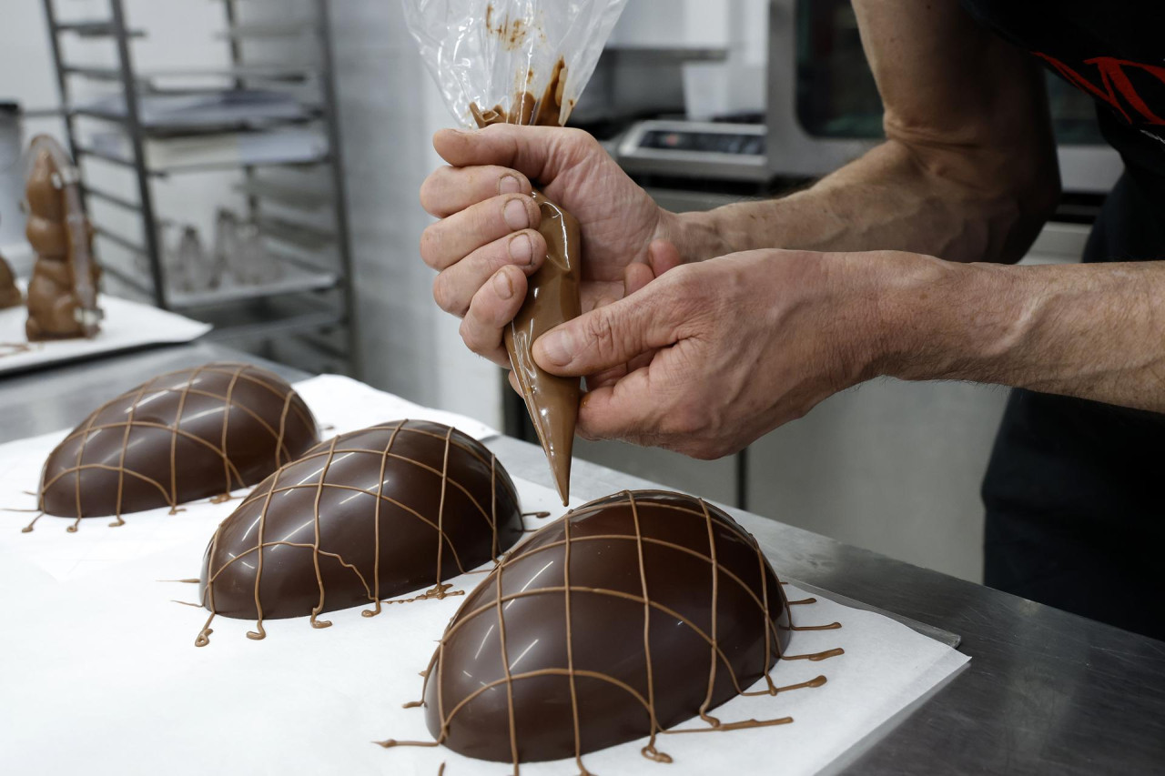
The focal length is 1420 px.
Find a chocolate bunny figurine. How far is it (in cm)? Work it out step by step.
Position in the image: (59, 249)
Edges: (50, 137), (66, 338)
Size in pixels = √((66 - 50)² + (338 - 137)²) = 202 px
Actual size ≈ 19.2 cm
Depth = focal length × actual size / size in pixels = 1420 × 19.2 / 202 = 135.0 cm
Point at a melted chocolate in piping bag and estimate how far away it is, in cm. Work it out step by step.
Position in the image: (548, 301)
Edges: (554, 66), (565, 503)
Size in pixels = √((565 - 554)² + (503 - 66)²) = 437 px
Actual size ≈ 24.8 cm
Depth = focal length × actual size / size in pixels = 1420 × 24.8 / 437 = 80.6 cm
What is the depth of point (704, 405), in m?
0.776
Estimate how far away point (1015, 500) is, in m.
1.065
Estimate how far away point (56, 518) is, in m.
0.995
